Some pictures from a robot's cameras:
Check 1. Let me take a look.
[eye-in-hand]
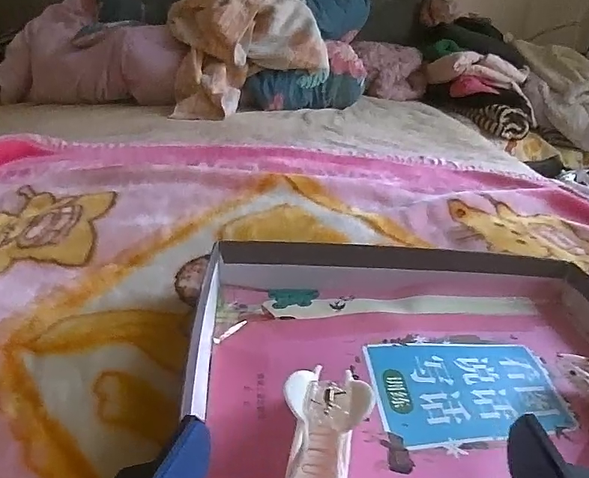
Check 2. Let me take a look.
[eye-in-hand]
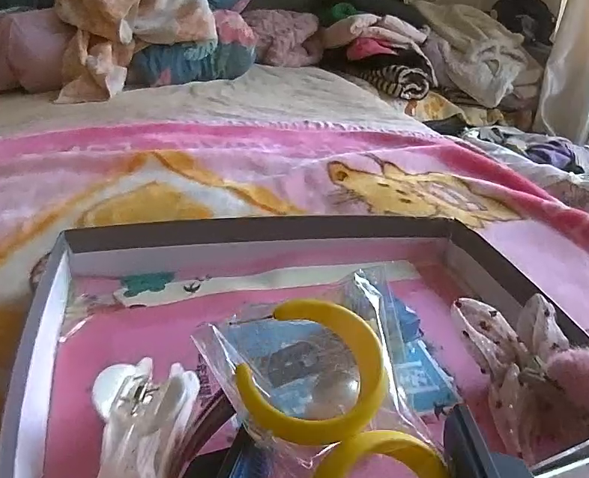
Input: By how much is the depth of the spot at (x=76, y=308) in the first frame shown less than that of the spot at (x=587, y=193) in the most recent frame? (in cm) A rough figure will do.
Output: 87
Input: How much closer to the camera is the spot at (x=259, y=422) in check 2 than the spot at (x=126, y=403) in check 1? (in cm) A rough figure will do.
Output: 13
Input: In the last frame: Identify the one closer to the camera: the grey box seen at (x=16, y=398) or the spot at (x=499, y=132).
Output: grey box seen at (x=16, y=398)
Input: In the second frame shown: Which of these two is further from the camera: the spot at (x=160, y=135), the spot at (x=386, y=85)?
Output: spot at (x=386, y=85)
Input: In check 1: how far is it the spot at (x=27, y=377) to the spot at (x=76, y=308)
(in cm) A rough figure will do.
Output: 7
